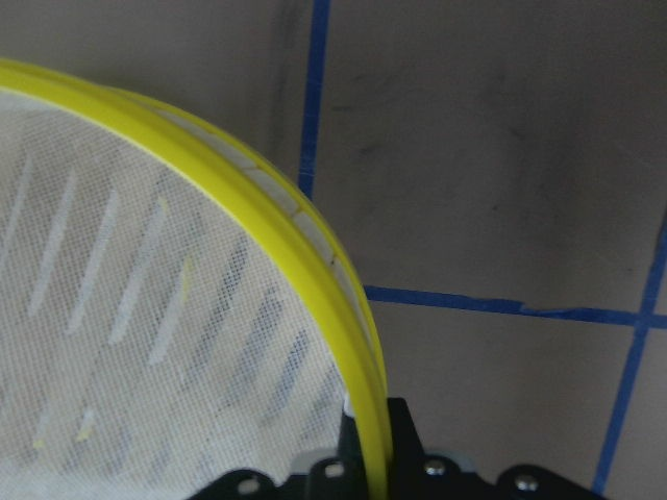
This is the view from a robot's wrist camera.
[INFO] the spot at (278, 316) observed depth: 5.6 in
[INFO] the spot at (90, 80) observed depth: 12.0 in
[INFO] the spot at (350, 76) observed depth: 11.7 in
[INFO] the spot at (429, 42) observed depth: 11.5 in
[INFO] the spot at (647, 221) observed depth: 12.2 in
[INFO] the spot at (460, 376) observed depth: 13.4 in
